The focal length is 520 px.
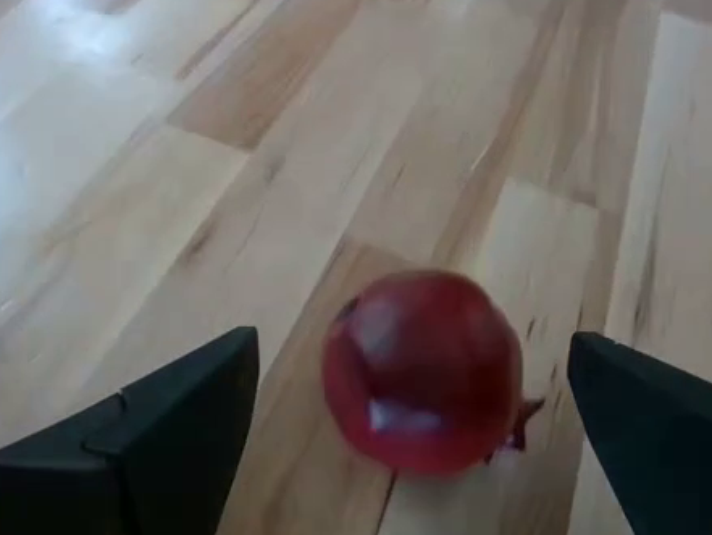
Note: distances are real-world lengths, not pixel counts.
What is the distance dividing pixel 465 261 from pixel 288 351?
0.07 m

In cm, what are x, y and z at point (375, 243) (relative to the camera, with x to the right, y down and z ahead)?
(0.6, -0.8, 17.3)

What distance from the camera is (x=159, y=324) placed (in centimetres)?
15.4

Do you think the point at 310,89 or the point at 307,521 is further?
the point at 310,89

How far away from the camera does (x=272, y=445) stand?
0.449 ft

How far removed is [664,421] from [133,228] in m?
0.16

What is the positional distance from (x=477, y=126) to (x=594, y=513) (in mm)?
140

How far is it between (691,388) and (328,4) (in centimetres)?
22.9

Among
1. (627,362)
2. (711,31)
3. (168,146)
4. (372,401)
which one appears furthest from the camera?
(711,31)

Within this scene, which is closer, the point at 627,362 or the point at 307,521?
the point at 627,362

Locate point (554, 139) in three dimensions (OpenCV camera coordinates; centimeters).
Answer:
(7.8, -5.0, 20.4)

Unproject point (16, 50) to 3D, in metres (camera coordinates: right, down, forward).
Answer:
(-0.140, -0.089, 0.216)

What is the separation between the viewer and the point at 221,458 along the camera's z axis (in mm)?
87

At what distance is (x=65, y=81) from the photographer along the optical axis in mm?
208

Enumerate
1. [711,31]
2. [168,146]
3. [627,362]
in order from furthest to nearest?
[711,31] → [168,146] → [627,362]

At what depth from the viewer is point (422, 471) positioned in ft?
0.38

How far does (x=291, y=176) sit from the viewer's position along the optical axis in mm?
187

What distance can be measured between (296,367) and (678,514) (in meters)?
0.10

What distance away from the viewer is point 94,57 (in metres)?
0.22

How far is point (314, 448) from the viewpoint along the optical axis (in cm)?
13.7

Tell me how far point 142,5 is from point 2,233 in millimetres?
129

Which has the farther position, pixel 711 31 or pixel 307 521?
pixel 711 31

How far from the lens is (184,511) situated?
0.244 ft
